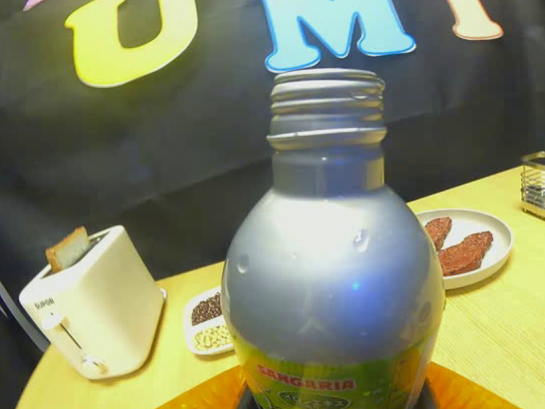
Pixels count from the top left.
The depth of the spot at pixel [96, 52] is 54.3 cm.
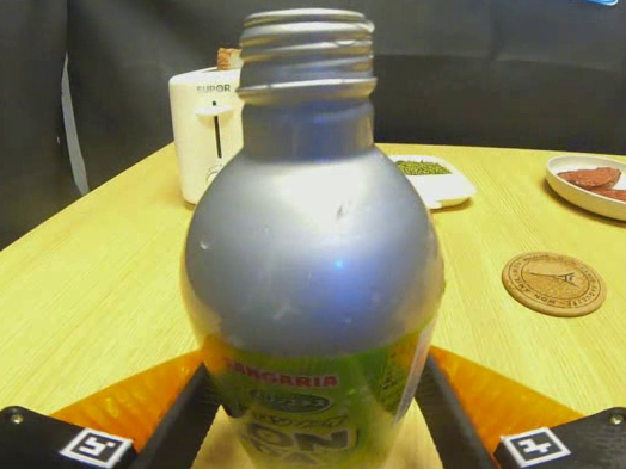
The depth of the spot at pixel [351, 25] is 7.2 cm.
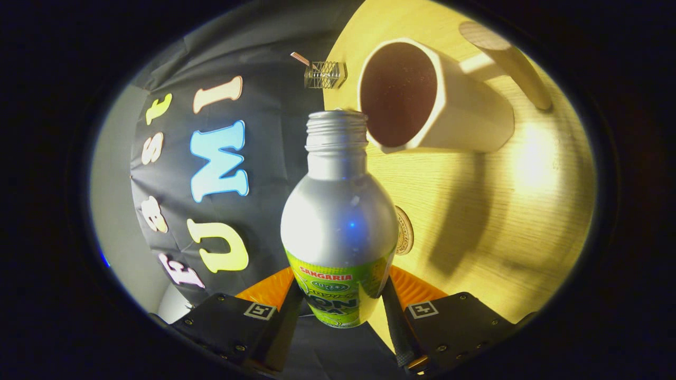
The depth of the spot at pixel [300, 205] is 8.0 cm.
